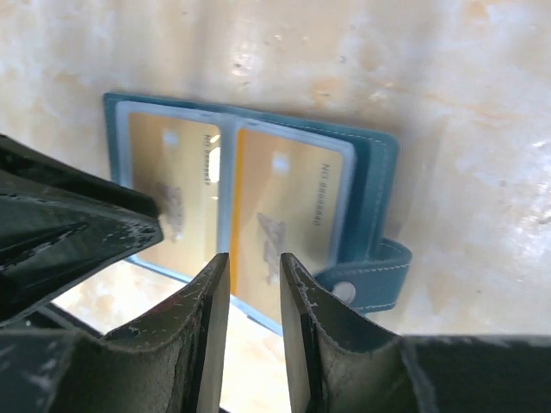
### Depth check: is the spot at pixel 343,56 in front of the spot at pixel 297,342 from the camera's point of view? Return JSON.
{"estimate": false}

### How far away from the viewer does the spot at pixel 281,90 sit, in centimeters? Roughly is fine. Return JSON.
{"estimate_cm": 16}

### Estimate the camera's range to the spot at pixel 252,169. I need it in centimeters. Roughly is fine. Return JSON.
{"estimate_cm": 17}

